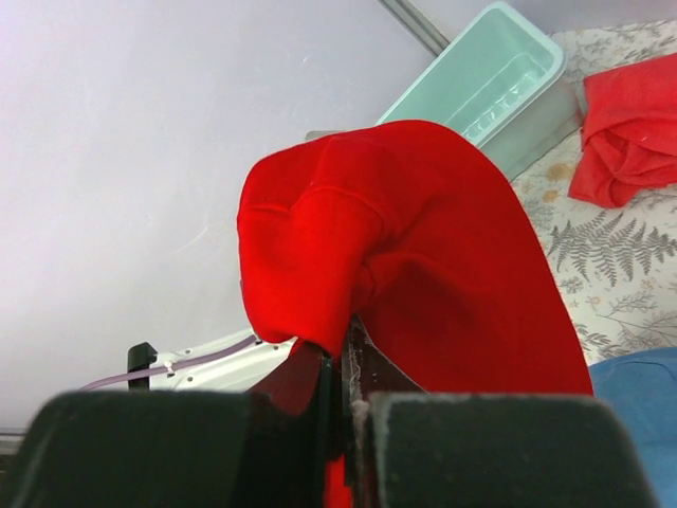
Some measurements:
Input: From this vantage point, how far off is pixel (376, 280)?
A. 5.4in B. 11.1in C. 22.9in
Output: A
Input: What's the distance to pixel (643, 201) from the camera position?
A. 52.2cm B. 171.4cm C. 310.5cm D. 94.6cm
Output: A
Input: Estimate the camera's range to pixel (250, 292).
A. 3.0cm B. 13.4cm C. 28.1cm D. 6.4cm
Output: B
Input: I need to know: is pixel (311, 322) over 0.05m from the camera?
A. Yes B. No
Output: A
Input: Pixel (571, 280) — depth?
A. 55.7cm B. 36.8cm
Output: A
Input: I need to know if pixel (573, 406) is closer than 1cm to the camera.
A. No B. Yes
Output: A
